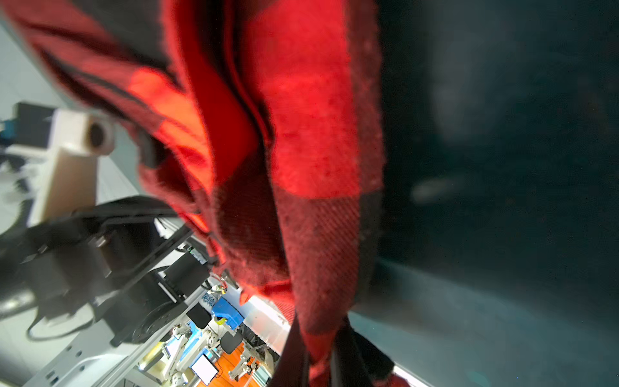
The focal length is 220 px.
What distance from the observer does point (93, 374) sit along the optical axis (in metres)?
0.322

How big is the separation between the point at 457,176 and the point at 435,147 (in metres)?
0.010

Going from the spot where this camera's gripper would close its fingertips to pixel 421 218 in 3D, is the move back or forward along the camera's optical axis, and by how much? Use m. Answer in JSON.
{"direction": "back", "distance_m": 0.018}

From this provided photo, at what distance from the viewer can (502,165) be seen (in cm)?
5.3

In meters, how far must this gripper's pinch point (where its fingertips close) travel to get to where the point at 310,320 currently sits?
0.036

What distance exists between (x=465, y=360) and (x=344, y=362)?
8.4cm

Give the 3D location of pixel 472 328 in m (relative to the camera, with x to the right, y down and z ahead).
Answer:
(0.067, 0.056, 0.092)

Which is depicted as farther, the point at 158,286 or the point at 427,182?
the point at 158,286

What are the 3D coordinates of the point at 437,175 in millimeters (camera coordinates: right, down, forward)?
(37, -3, 65)

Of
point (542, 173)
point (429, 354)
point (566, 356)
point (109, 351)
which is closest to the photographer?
point (542, 173)

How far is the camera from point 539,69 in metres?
0.041

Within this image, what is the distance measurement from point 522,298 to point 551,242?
0.083ft

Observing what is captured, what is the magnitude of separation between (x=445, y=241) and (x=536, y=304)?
0.101 ft

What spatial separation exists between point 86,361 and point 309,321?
16.52 inches

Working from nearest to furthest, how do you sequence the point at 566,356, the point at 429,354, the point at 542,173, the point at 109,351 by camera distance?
1. the point at 542,173
2. the point at 566,356
3. the point at 429,354
4. the point at 109,351

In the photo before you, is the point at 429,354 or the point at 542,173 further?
the point at 429,354

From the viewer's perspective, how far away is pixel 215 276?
42.3cm

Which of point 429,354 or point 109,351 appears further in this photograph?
point 109,351

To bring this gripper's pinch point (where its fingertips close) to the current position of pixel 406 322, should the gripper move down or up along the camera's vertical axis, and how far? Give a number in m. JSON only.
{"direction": "down", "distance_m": 0.020}

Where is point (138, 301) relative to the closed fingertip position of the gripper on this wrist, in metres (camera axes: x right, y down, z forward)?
(-0.255, 0.104, 0.222)

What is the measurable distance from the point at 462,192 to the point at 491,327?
6.1 centimetres

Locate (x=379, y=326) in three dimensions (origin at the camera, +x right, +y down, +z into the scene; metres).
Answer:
(0.044, 0.086, 0.144)

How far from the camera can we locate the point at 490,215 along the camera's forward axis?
0.202 feet

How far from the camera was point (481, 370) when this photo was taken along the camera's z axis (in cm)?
10.3

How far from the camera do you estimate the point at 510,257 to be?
0.213 ft

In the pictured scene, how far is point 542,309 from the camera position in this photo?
6.8 centimetres

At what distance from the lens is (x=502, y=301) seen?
7.5 centimetres
